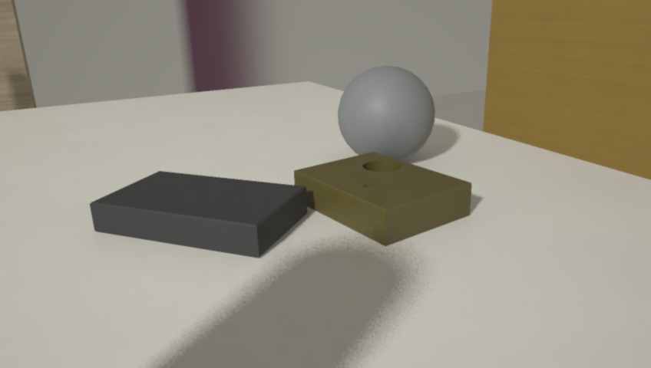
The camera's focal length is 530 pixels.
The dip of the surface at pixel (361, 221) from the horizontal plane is 90 deg.
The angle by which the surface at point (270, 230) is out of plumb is 0 deg.
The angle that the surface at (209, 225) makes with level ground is 90 deg.
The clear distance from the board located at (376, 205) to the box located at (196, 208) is 0.6 cm.
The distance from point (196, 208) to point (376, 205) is 8.6 cm.
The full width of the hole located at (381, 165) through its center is 2.2 cm.
